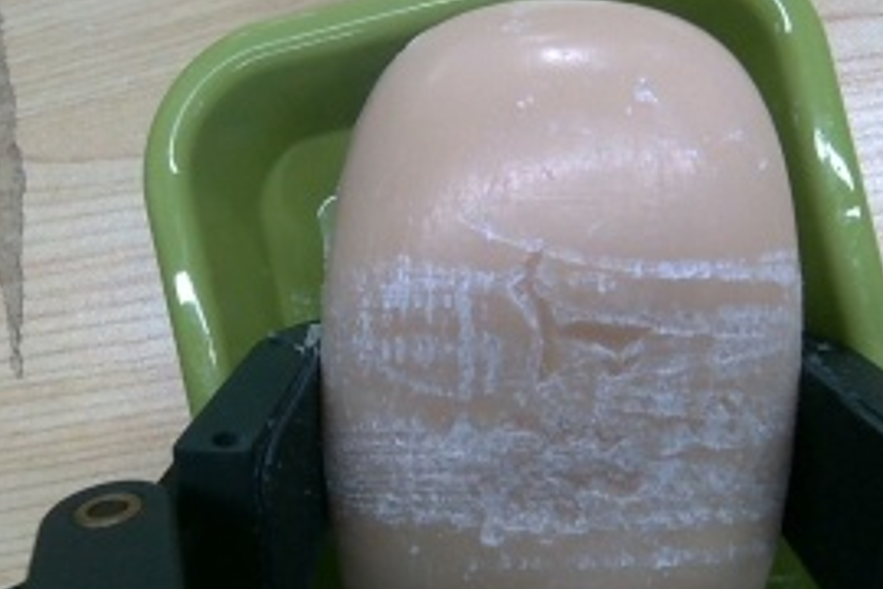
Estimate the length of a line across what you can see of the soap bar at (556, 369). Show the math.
Physical size ≈ 5.0 cm
Edges: (325, 369), (796, 369)
Apparent size = 796 − 325 = 471 px
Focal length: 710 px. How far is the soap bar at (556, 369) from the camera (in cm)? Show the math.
Depth = focal length × physical size ÷ apparent size = 710 × 5.0 ÷ 471 = 7.5 cm
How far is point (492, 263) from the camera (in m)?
0.069
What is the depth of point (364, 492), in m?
0.076
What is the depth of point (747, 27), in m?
0.093
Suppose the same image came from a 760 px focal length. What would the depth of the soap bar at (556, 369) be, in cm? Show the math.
Depth = focal length × physical size ÷ apparent size = 760 × 5.0 ÷ 471 = 8.1 cm
